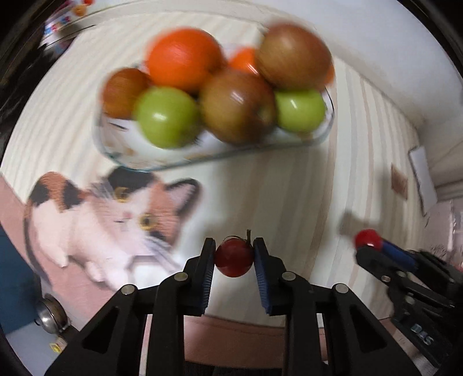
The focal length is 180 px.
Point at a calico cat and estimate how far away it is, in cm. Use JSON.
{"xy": [119, 227], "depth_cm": 15.0}
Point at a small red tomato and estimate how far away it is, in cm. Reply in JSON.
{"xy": [233, 257], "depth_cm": 10.9}
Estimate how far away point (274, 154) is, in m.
0.183
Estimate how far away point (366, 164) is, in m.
0.205
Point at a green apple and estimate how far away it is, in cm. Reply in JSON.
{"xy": [166, 114], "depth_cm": 11.8}
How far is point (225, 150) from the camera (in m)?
0.159
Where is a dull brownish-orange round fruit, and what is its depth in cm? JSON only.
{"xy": [124, 86], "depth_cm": 11.2}
